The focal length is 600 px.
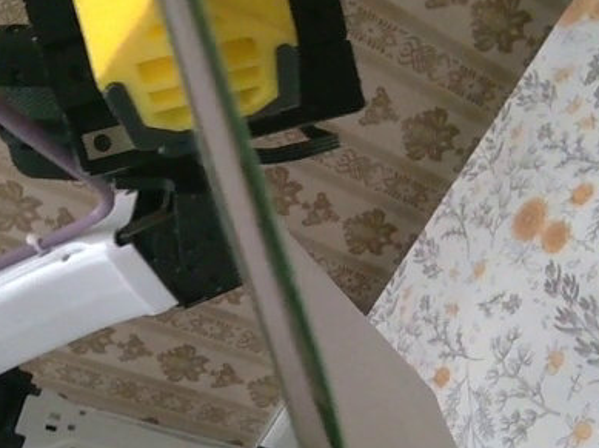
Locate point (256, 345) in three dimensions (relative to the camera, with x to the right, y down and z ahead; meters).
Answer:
(-0.060, 0.169, 0.824)

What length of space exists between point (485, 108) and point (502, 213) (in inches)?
7.68

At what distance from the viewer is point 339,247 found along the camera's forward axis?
77.0 centimetres

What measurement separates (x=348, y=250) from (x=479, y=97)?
0.240m

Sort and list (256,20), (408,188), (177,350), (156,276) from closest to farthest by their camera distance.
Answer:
1. (256,20)
2. (156,276)
3. (408,188)
4. (177,350)

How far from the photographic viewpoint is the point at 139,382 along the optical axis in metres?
0.824

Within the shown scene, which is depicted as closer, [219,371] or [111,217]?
[111,217]

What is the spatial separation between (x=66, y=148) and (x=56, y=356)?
0.594m

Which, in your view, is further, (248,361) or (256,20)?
(248,361)

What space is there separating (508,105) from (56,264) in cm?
47.7

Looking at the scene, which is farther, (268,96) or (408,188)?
(408,188)

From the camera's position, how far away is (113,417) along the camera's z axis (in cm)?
46.4

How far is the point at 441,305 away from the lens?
599 millimetres

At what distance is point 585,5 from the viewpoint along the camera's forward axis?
0.570 meters

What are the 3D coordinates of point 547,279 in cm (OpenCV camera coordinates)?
(19.8, 4.5, 48.0)

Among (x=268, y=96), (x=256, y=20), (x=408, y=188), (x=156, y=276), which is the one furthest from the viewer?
(x=408, y=188)

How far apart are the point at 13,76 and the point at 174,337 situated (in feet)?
1.902

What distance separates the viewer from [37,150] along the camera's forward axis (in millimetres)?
276

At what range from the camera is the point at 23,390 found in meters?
0.433

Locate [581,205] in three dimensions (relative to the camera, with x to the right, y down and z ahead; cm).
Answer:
(22.3, -1.4, 47.8)

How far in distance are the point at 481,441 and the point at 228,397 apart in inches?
18.20

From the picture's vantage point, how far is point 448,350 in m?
0.559

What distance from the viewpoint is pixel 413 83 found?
68.9 centimetres
